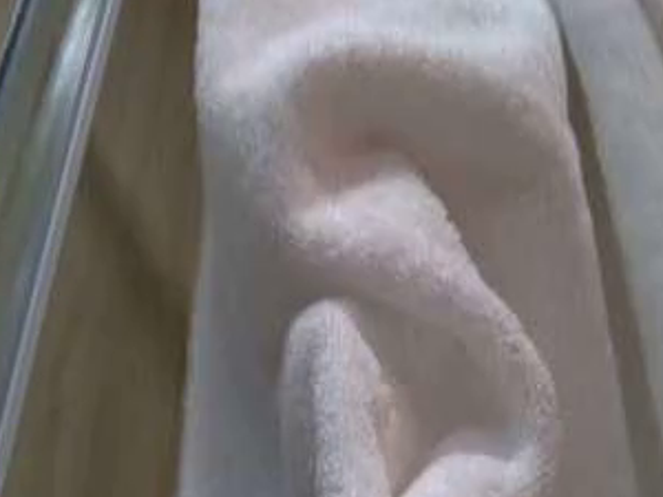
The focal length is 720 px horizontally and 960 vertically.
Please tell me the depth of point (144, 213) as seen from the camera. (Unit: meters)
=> Looks like 1.113 meters.
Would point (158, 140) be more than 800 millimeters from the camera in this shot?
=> Yes
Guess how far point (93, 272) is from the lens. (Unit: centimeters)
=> Around 100.3 centimeters.
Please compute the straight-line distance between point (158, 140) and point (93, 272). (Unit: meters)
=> About 0.243 meters.
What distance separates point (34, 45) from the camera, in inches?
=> The camera is 19.6 inches from point (34, 45).
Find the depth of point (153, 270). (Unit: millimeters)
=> 1090 millimeters or so.
